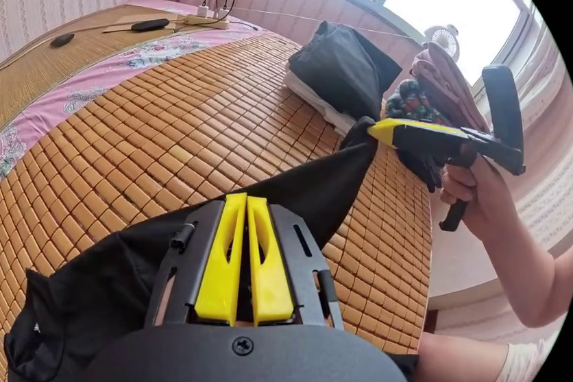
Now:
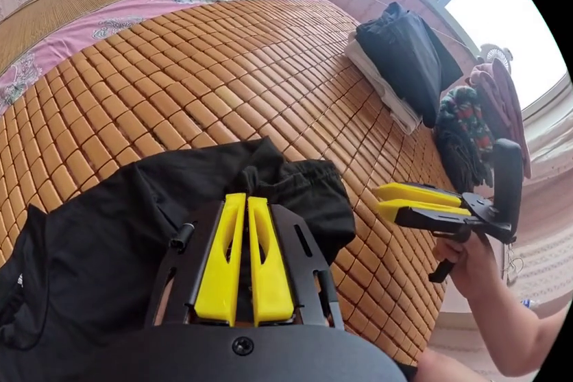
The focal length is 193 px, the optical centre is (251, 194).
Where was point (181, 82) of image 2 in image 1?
[141, 148]
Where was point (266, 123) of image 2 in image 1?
[213, 170]
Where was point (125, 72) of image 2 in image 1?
[96, 145]
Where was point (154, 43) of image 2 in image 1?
[116, 114]
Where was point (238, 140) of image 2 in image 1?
[192, 190]
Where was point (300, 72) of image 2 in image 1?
[242, 115]
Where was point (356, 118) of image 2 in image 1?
[297, 143]
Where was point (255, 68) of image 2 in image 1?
[201, 122]
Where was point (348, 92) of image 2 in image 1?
[289, 121]
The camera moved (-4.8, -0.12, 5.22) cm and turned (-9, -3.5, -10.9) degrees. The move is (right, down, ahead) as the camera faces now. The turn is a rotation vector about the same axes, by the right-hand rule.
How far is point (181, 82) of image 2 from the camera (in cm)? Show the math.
Match in image 1: (141, 148)
Lens distortion: too large to triangulate
Depth: about 22.2 cm
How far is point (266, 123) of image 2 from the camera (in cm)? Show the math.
Match in image 1: (213, 170)
Lens distortion: small
With the camera's turn undone = (213, 170) rotated by (9, 3.5, 10.9) degrees = (232, 133)
Disparity in x = 232 - 266 = -34 px
Pixels from centre = 232 - 251 = -19 px
Depth = (focal length * move right - pixels from centre * move ahead) / disparity = (193 * (-4.8) - (-19) * 5.22) / (-34) = (-926.4 - (-99.18)) / (-34) = -827.22 / (-34) = 24.3 cm
